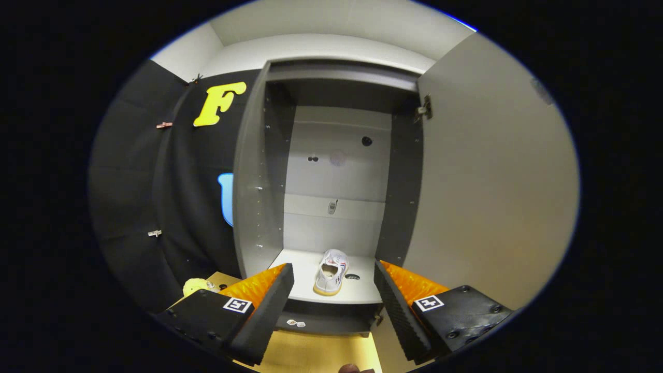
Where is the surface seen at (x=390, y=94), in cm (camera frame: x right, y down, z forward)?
(13.7, -28.6, 34.2)

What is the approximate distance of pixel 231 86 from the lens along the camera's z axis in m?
0.60

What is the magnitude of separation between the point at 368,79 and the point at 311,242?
58.1 cm

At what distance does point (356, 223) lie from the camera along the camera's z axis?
22.11 inches

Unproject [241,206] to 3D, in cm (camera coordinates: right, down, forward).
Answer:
(-17.3, 2.8, 27.6)

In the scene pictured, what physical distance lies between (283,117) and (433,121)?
38.5cm

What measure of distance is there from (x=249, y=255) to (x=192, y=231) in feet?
2.17

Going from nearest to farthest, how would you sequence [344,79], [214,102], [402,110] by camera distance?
[344,79], [402,110], [214,102]

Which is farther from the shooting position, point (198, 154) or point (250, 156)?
point (198, 154)

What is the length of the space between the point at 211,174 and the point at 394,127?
788 millimetres

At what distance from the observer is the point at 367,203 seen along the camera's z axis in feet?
1.82

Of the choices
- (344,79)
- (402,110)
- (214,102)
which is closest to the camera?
(344,79)

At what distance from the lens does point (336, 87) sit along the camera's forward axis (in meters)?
0.35

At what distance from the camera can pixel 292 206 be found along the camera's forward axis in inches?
21.83

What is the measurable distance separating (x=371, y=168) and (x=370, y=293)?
1.414 ft

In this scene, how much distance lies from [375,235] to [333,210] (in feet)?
0.60

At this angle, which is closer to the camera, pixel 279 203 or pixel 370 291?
pixel 370 291

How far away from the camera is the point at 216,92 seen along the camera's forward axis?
58.9cm

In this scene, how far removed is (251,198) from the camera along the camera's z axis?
318 mm

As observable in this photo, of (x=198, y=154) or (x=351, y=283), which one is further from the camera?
(x=198, y=154)

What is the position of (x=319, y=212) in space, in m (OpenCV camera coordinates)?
(-0.053, 0.072, 0.558)

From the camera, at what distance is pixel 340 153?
54.3 cm

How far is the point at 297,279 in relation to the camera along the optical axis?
1.253 ft
